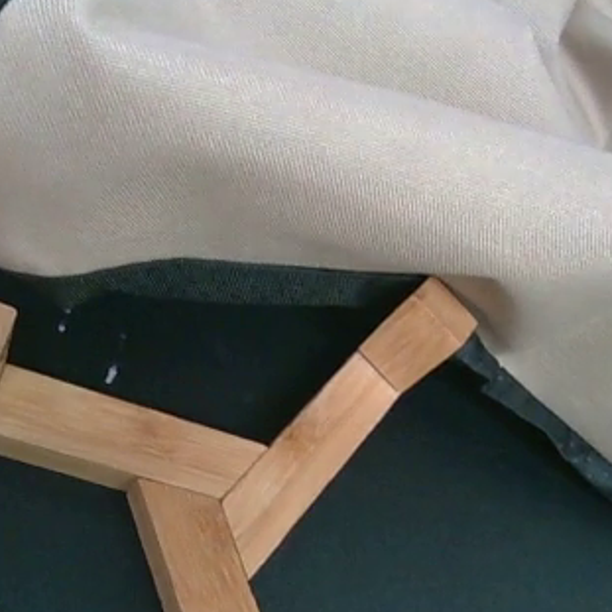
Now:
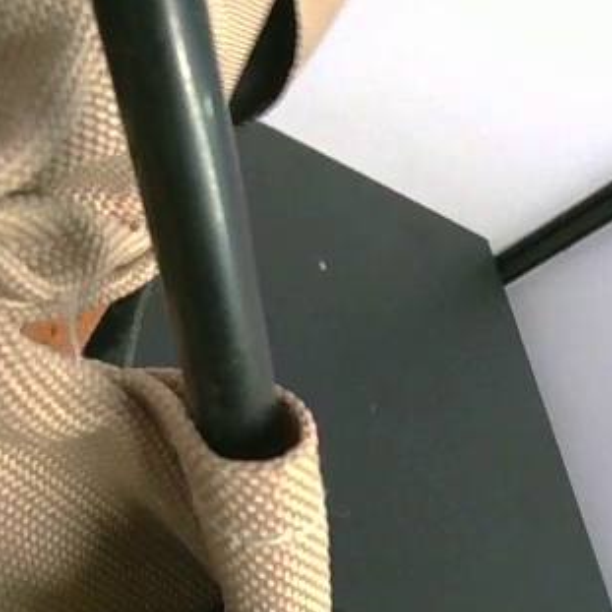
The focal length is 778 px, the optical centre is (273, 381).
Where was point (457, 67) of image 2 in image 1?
out of view
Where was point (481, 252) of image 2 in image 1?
out of view
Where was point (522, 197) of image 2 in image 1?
out of view
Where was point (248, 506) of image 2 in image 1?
moved
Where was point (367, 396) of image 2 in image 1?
out of view
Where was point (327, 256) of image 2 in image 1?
out of view
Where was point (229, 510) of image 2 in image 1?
moved
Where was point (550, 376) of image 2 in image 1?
out of view
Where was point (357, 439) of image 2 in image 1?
out of view
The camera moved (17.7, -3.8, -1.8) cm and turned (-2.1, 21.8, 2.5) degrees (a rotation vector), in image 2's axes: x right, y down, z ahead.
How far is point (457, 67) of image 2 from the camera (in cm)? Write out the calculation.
Match in image 1: out of view, so can't triangulate
Depth: about 67.1 cm
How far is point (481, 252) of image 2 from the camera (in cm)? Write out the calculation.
Match in image 1: out of view, so can't triangulate
Depth: about 88.3 cm
